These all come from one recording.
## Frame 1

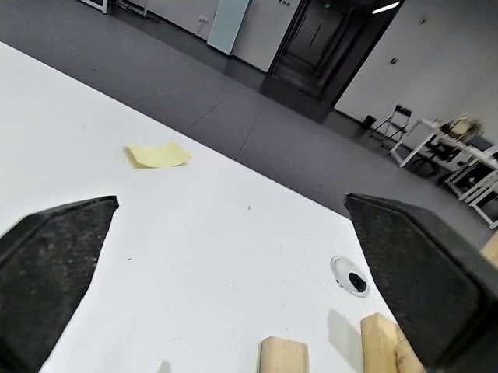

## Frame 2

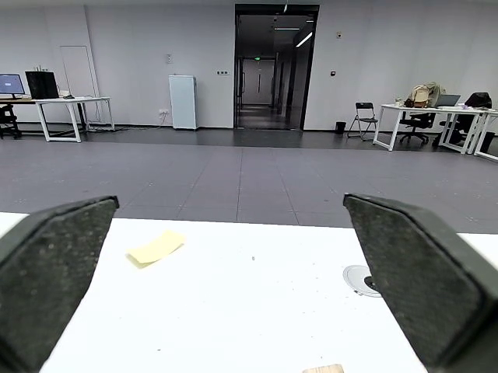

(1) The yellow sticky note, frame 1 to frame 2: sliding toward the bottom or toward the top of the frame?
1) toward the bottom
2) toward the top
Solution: 1
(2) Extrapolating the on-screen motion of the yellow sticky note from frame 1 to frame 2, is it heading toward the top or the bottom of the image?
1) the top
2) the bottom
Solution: 2
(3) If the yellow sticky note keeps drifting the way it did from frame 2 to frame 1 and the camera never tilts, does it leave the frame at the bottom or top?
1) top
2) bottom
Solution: 1
